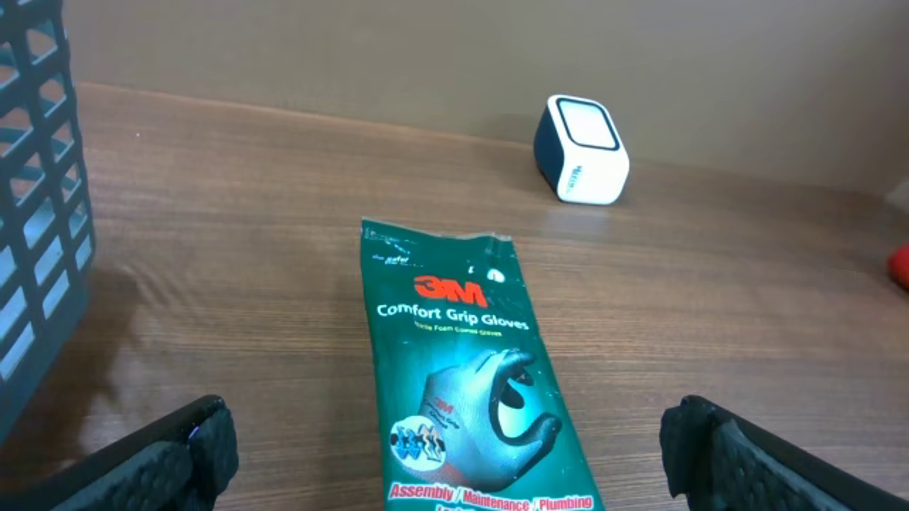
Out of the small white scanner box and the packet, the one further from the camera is the small white scanner box.
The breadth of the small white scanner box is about 4.3 inches.
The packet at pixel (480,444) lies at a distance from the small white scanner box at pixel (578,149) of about 14.8 inches.
